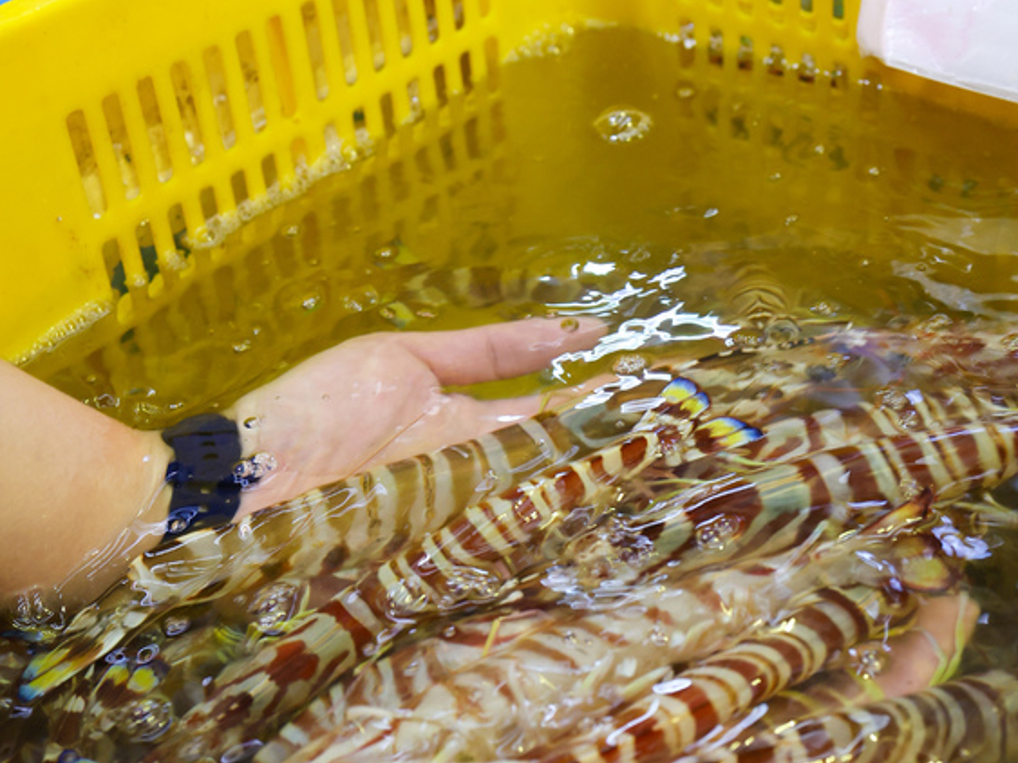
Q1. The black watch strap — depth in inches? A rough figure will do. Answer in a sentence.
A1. In this image, the depth of the black watch strap is roughly 27 inches.

